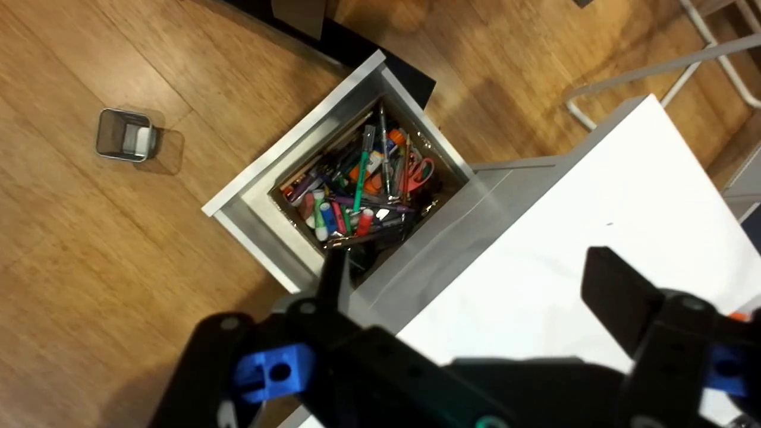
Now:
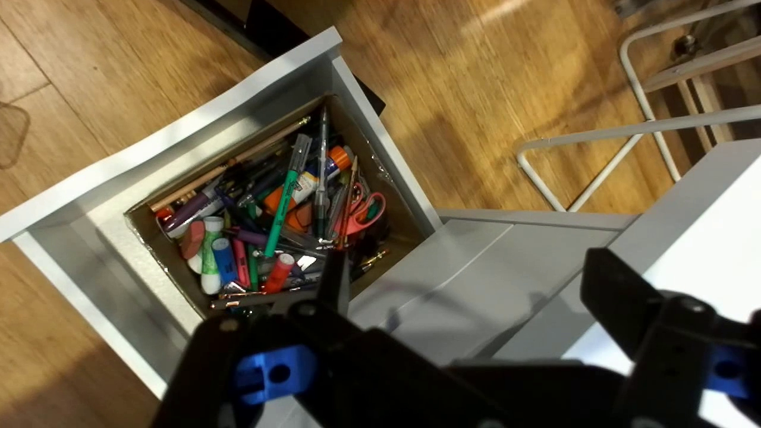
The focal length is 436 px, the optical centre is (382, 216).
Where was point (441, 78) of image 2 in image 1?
[486, 45]
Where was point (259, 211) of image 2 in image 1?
[346, 182]
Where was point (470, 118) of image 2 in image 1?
[518, 77]
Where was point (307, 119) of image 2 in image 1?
[370, 113]
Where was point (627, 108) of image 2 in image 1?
[683, 36]
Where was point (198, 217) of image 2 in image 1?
[309, 191]
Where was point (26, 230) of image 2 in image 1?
[219, 210]
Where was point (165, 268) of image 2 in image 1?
[295, 227]
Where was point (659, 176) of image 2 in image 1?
[727, 99]
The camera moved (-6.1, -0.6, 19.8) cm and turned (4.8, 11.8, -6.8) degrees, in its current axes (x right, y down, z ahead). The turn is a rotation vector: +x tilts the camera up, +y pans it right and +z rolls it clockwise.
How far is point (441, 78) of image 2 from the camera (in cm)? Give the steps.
Same point in image 1: (486, 45)
Lens distortion: small
With the camera's turn undone = (486, 45) rotated by (-4.8, -11.8, 6.8) degrees = (409, 98)
Parallax in x = 409 - 441 = -32 px
Pixels from centre = 409 - 382 = 27 px
Depth = (focal length × move right - pixels from centre × move ahead) / parallax = (436 × (-6.1) - 27 × 19.8) / (-32) = (-2659.6 - 534.6) / (-32) = -3194.2 / (-32) = 99.8 cm
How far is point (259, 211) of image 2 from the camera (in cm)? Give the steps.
Same point in image 1: (346, 182)
Lens distortion: small
With the camera's turn undone = (346, 182) rotated by (-4.8, -11.8, 6.8) degrees = (255, 208)
Parallax in x = 255 - 259 = -4 px, too small to triangulate
Depth ≈ 46.6 cm
